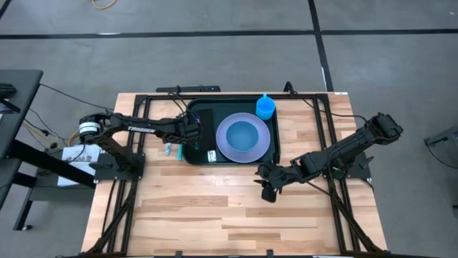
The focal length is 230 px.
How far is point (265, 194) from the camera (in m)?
0.800
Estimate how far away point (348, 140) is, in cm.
67.9
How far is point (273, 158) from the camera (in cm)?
86.0
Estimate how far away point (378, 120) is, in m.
0.686
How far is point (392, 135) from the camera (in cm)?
66.1
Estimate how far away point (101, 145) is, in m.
0.762
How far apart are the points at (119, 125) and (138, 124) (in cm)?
5.9
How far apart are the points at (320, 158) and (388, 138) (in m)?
0.194
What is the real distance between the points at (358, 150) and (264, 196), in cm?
36.9
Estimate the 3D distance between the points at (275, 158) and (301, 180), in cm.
16.6
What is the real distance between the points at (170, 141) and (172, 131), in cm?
8.0
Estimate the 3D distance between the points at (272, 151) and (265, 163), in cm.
8.8
